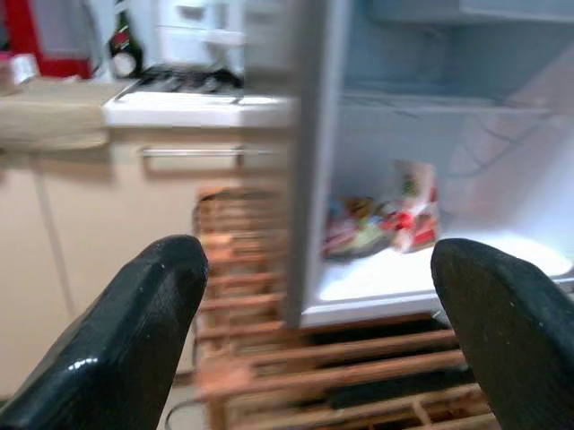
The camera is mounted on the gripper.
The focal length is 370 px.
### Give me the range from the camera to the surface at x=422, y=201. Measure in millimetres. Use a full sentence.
In this image, the depth of the surface at x=422, y=201 is roughly 474 millimetres.

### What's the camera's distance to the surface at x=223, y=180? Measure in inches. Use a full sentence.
In this image, the depth of the surface at x=223, y=180 is roughly 30.2 inches.

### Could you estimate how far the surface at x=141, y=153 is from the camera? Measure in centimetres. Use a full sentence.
The surface at x=141, y=153 lies at roughly 70.3 centimetres from the camera.

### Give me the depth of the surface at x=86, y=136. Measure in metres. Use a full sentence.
The camera sees the surface at x=86, y=136 at a depth of 0.645 metres.

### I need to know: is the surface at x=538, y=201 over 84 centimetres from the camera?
Nope

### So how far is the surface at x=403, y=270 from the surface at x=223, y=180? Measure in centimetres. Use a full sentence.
The real-world distance between the surface at x=403, y=270 and the surface at x=223, y=180 is approximately 44.1 centimetres.

